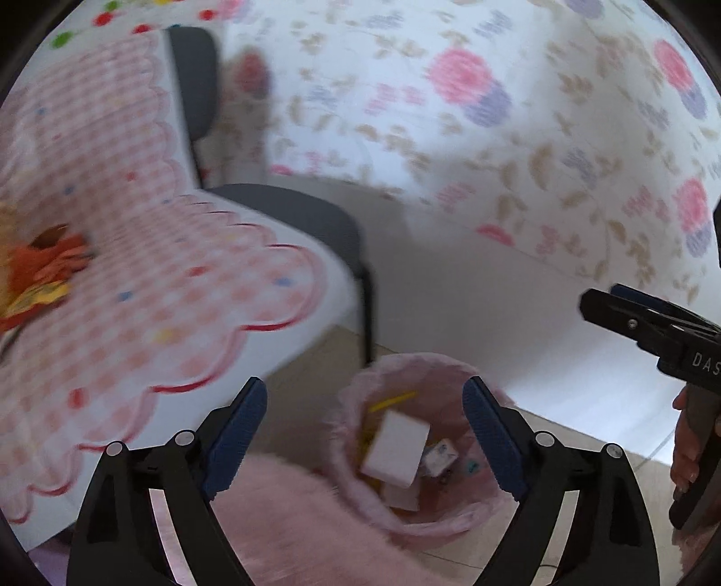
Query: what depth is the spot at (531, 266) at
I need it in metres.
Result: 0.446 metres from the camera.
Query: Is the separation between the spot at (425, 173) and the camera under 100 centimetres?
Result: Yes.
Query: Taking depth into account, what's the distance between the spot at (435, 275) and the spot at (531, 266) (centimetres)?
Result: About 20.3 centimetres.
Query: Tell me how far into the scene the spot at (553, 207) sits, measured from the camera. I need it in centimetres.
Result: Estimated at 36.8 centimetres.
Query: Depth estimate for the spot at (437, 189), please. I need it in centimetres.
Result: Depth: 46.0 centimetres.
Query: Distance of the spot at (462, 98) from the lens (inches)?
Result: Depth: 13.4 inches.
